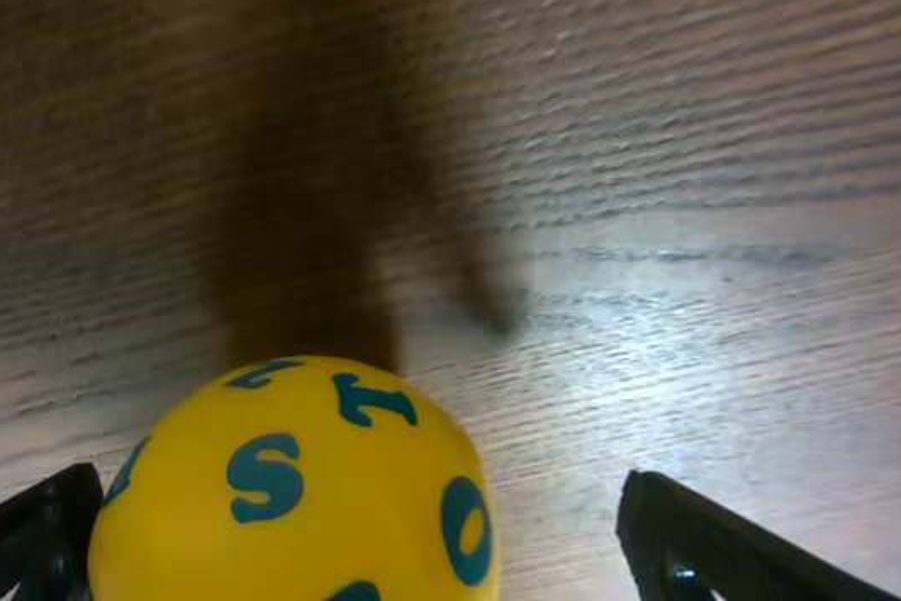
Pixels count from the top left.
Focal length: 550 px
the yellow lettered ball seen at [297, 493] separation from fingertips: 3 cm
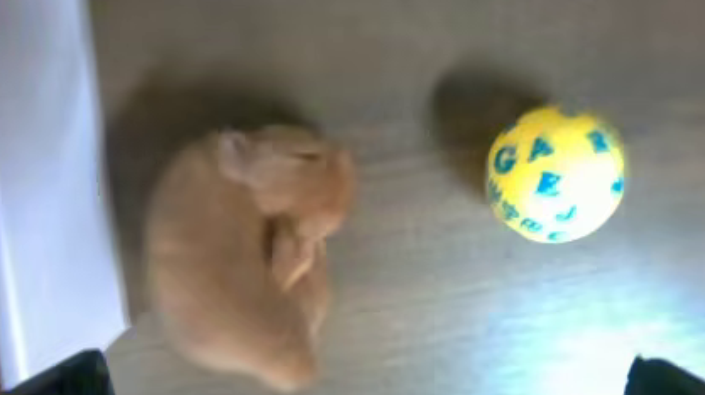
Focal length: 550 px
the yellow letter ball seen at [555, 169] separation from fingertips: 17 cm
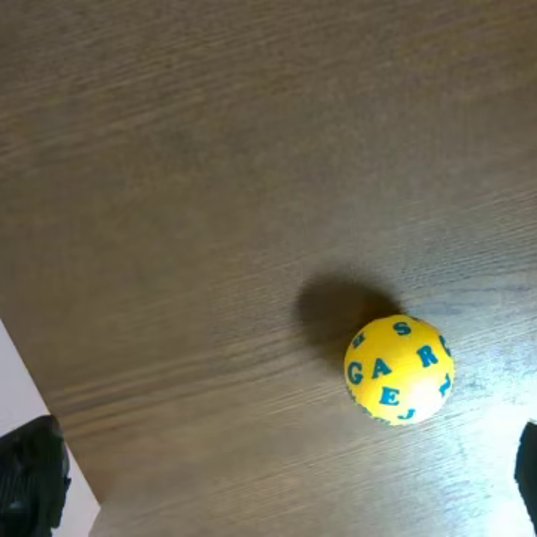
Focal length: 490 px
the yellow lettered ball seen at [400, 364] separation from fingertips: 18 cm
